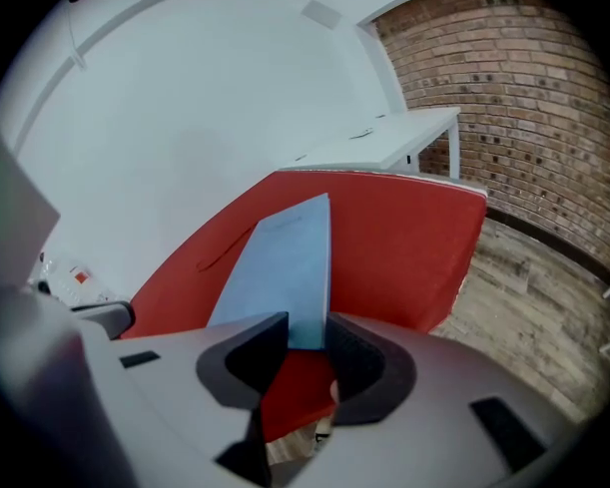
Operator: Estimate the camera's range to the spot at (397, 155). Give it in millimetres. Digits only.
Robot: 271
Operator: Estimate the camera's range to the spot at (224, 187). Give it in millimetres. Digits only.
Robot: 654
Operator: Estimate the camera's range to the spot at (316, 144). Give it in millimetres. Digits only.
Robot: 762
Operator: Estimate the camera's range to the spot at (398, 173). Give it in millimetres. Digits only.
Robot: 208
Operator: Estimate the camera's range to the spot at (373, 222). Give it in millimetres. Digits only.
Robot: 167
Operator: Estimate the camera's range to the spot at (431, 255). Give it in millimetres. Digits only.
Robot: 108
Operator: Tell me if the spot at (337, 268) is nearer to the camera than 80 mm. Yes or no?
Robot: no
